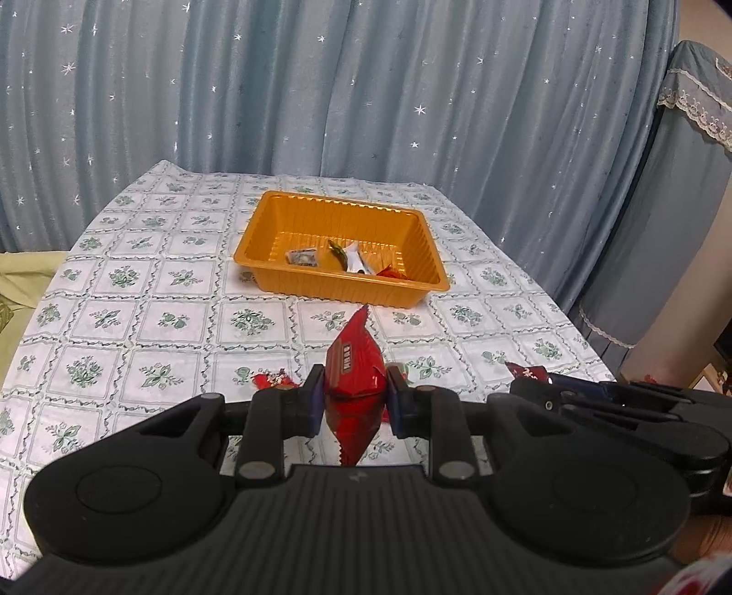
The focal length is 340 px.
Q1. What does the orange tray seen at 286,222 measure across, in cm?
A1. 27.3cm

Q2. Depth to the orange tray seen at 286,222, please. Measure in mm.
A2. 565mm

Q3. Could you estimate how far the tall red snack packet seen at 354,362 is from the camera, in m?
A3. 0.135m

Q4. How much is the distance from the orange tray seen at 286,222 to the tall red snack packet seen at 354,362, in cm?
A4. 46.8cm

